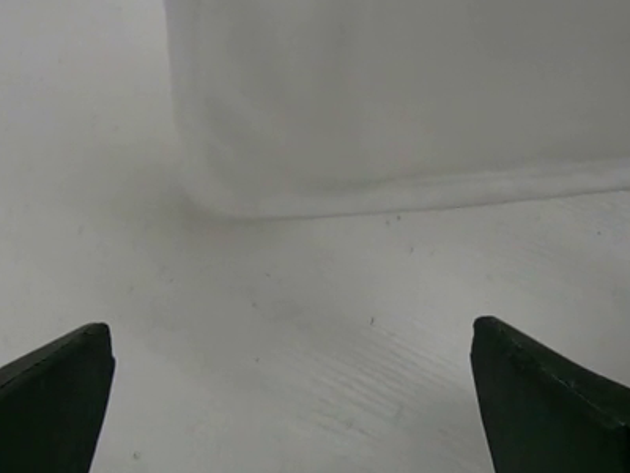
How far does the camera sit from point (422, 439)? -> approx. 29.1 centimetres
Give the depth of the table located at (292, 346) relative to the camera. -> approx. 30.8 centimetres
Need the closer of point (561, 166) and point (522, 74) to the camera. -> point (522, 74)
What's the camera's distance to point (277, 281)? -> approx. 32.1 centimetres
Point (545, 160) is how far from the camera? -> approx. 32.2 centimetres
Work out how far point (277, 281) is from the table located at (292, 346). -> approx. 3.5 centimetres
